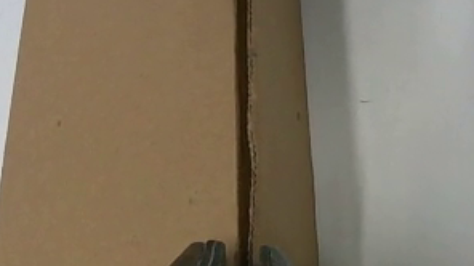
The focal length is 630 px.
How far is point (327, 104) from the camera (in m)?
0.214
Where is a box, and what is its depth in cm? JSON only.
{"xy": [159, 130], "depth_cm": 17.7}
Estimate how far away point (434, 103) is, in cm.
19.3
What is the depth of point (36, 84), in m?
0.215
